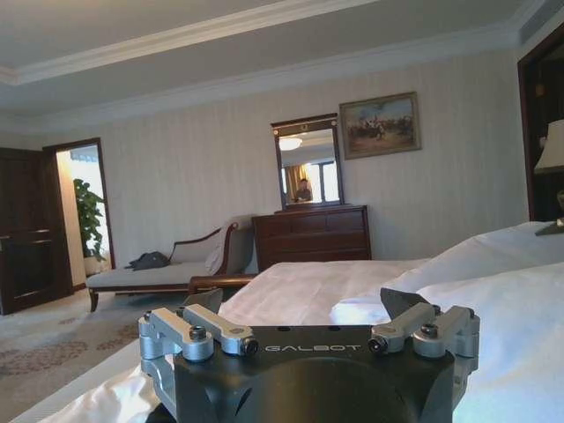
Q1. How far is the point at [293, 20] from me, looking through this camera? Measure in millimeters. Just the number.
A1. 2766

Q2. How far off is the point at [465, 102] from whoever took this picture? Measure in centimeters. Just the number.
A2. 335.8

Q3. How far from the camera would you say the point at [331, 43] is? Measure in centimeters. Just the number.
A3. 325.8

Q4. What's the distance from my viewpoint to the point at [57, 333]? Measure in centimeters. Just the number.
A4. 299.5

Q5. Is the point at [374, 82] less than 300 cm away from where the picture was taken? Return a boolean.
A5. False

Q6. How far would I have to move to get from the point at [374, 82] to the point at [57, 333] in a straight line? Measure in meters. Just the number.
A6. 3.768

